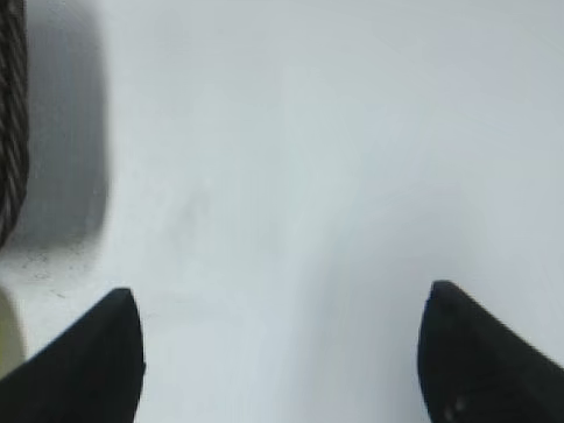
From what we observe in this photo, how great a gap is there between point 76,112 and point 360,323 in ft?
0.739

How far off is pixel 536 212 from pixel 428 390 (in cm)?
30.8

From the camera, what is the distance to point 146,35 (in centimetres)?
36.9

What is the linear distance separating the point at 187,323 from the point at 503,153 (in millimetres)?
239

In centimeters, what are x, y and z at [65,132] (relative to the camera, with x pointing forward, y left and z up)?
(36.1, 13.5, 4.9)

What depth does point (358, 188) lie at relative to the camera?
1.236ft

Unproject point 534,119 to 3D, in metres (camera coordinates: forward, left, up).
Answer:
(0.392, -0.173, 0.063)

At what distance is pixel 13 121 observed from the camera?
0.285 metres

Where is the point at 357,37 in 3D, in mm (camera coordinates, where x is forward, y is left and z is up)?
(387, -51, 117)

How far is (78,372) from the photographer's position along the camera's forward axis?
0.284 ft

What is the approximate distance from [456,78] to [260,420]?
26.2 centimetres

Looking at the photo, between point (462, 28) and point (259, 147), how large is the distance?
166mm

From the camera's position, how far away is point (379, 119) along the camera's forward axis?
38.2 centimetres

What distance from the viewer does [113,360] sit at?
0.328ft

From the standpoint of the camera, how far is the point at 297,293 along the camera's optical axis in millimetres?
369

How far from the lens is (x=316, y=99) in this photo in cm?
37.9

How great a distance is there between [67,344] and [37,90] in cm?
30.8

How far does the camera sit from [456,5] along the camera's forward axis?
400mm
